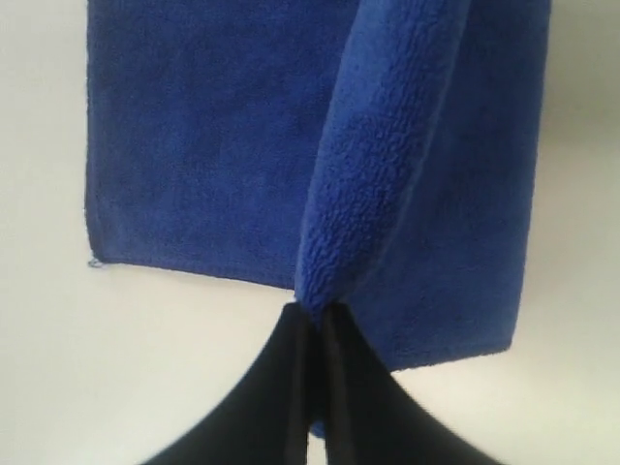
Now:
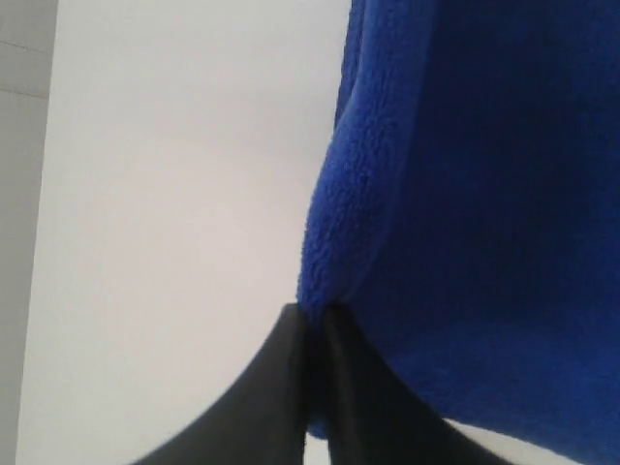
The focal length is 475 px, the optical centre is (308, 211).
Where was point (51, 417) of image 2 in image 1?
out of view
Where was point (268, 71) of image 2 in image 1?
[42, 55]
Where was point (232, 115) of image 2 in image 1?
[16, 92]
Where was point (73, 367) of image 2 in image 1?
out of view
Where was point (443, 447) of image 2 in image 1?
on the gripper
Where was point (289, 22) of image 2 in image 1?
[54, 16]
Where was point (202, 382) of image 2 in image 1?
[18, 313]
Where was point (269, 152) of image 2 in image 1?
[51, 121]
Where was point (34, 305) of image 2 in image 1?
out of view
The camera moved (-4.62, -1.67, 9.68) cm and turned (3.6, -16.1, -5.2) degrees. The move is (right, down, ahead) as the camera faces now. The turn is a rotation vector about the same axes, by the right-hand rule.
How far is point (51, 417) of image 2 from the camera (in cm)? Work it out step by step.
Match in image 1: out of view, so can't triangulate
Depth ≈ 35.2 cm
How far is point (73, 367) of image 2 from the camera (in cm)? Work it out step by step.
Match in image 1: out of view, so can't triangulate
Depth ≈ 33.8 cm
